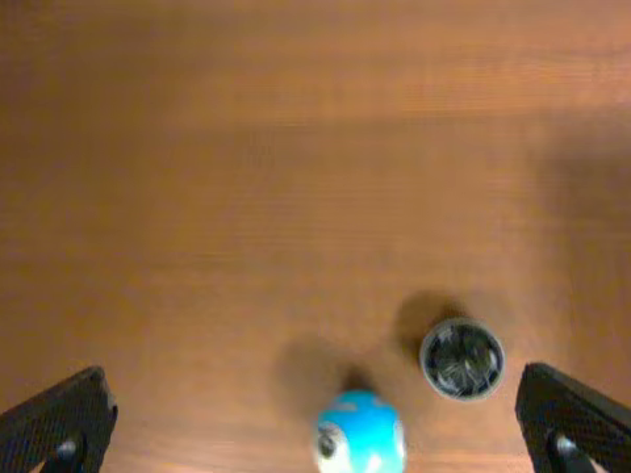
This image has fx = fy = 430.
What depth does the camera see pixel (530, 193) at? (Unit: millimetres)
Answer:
Around 306 mm
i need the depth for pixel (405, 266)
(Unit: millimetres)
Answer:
Around 316 mm
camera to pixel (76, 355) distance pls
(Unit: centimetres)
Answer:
Around 35.3 cm
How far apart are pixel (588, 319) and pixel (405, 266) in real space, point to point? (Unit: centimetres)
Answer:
Around 13.0 cm
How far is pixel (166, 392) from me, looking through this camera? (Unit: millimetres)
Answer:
Around 337 mm
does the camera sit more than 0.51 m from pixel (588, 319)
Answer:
No
